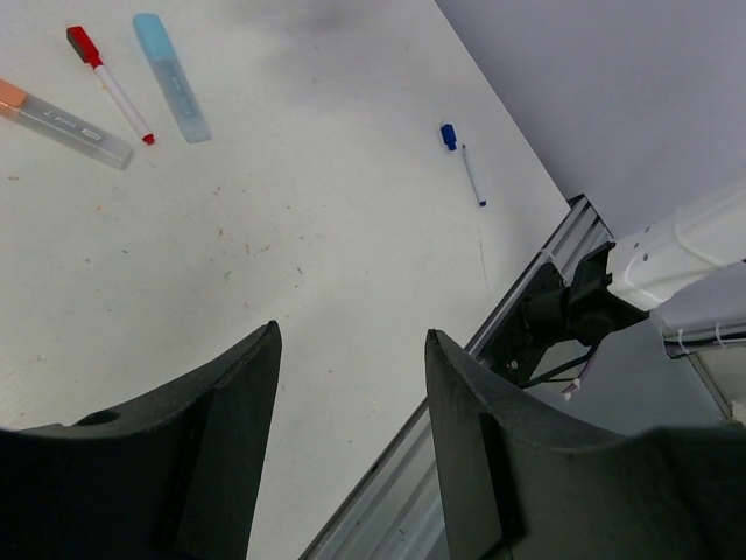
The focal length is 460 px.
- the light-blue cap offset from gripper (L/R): 19 cm to the left
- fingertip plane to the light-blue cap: 33 cm
